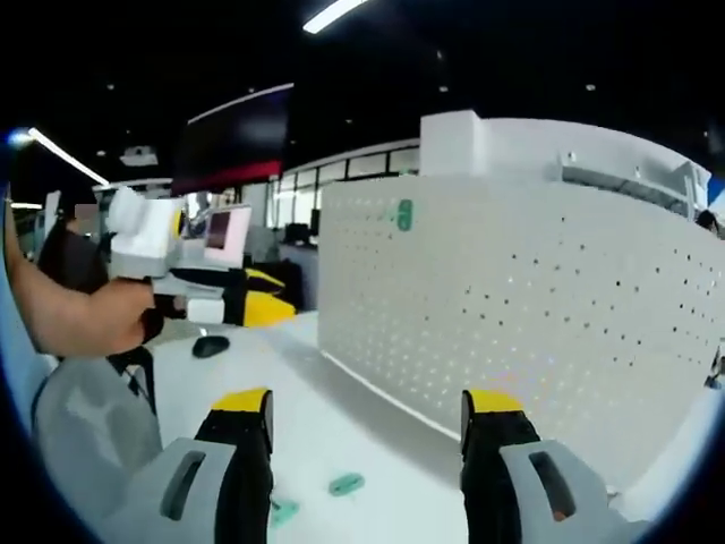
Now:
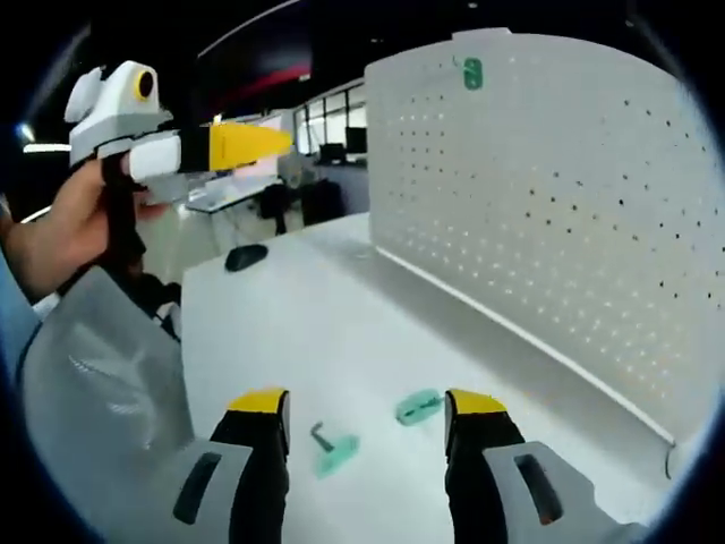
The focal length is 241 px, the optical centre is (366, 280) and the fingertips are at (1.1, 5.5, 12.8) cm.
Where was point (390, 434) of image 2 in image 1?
[324, 502]
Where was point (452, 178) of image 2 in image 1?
[384, 302]
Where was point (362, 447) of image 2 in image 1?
[301, 509]
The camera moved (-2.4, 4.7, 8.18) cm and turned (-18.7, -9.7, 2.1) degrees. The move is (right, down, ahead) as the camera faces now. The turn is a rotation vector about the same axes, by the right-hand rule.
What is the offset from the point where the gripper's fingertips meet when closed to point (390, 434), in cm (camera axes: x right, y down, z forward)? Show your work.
Match in image 1: (324, 502)
Lens distortion: too large to triangulate
Depth by eye ≈ 17.9 cm
Right of the camera ≈ 2.1 cm
Down from the camera ≈ 13.5 cm
From the fingertips = (right, down, depth) − fingertips = (2.1, 13.5, 17.9) − (1.1, 5.5, 12.8) = (1.0, 8.0, 5.1) cm
Would the fingertips close on that exact spot? no
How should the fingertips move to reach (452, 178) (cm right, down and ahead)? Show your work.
Match in image 1: (384, 302)
Lens distortion: too large to triangulate
Depth by eye ≈ 27.7 cm
Right of the camera ≈ 11.1 cm
Down from the camera ≈ -13.2 cm
From the fingertips = (right, down, depth) − fingertips = (11.1, -13.2, 27.7) − (1.1, 5.5, 12.8) = (10.0, -18.7, 14.9) cm
Would the fingertips close on that exact spot? no
